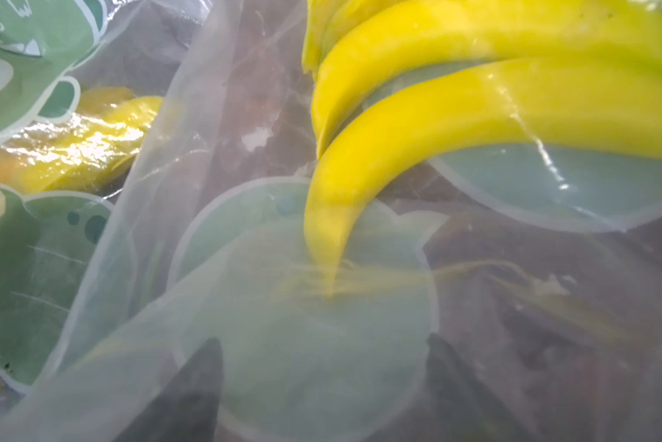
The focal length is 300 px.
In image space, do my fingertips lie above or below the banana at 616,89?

below

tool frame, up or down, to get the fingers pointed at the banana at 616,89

up

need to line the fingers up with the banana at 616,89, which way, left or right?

right

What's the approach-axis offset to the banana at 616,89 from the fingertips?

roughly 53 millimeters

